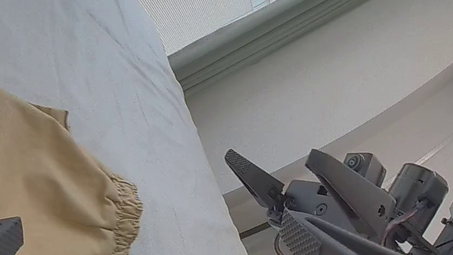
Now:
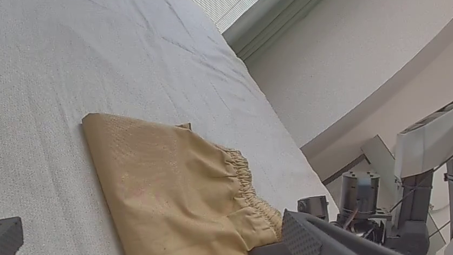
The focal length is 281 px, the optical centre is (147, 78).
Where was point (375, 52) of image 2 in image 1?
[316, 115]
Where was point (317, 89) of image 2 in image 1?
[249, 139]
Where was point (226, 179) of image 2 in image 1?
[94, 232]
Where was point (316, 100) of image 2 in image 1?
[246, 150]
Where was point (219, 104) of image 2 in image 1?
[135, 115]
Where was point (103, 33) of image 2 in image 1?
out of view
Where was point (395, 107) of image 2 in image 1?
hidden
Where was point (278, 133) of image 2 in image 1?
[201, 174]
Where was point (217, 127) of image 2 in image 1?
[121, 141]
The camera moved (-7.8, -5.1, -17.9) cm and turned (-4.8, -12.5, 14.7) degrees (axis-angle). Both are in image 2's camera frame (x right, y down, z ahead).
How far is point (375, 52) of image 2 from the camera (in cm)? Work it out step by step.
In image 1: (316, 115)
Lens distortion: too large to triangulate
Estimated depth ≈ 157.3 cm
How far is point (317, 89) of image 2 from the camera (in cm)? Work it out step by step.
In image 1: (249, 139)
Lens distortion: too large to triangulate
Estimated depth ≈ 178.7 cm
